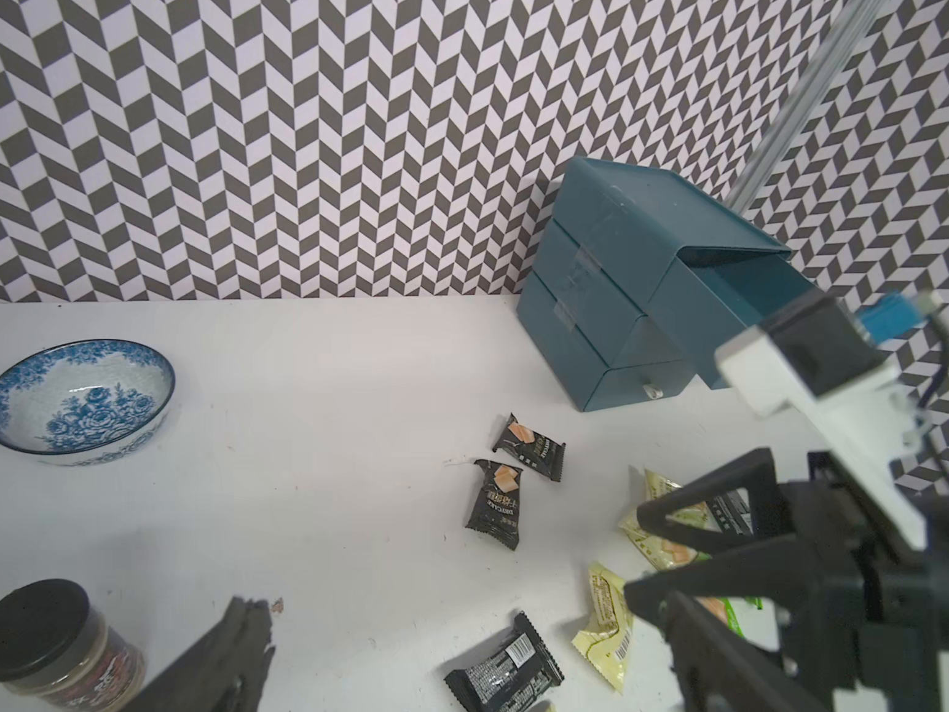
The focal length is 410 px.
Query: How far is the yellow packet seen at (602,642) displaced sideways from the gripper fingers?
A) right 135mm
B) left 135mm
Result: A)
Query: In order to align with the black packet seen at (528,444), should the arm translate left or right?
A) right
B) left
Result: A)
Query: the depth at the black packet seen at (528,444)?
A) 478mm
B) 267mm
C) 858mm
Result: A)
Query: In the gripper frame, where vertically is the yellow packet seen at (602,642) compared with the gripper's line of pointing?
A) up 258mm
B) down 258mm
Result: B)
Query: how far do I still have to push forward to be even with the yellow packet seen at (602,642)
A) 149mm
B) 269mm
Result: A)
